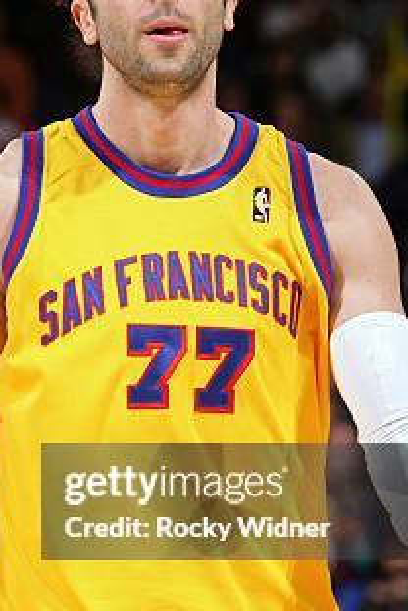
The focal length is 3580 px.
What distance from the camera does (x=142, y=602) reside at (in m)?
6.14

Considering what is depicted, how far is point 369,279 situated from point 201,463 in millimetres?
500

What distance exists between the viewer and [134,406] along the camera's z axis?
20.4 feet

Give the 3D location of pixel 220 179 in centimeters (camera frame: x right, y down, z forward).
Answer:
(3, -23, 658)

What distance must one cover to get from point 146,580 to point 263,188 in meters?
0.83

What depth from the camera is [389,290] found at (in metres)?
6.46

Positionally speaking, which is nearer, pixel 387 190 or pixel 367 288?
pixel 367 288

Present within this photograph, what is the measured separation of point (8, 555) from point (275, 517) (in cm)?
49

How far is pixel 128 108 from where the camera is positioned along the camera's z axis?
6674 millimetres

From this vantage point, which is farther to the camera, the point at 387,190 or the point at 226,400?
the point at 387,190

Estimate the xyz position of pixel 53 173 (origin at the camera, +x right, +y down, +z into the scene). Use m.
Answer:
(-0.28, -0.24, 6.59)

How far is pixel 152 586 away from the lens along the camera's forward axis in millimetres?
6156

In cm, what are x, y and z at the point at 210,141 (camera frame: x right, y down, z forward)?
(1, -31, 670)

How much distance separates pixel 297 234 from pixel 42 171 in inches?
19.2

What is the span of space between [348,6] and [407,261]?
345 cm

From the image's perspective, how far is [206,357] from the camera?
623cm

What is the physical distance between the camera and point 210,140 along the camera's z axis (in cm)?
670

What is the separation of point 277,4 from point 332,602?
598 inches

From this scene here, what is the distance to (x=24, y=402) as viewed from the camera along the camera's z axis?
6319 mm

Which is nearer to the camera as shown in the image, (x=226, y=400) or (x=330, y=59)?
(x=226, y=400)

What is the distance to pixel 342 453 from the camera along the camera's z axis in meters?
7.06
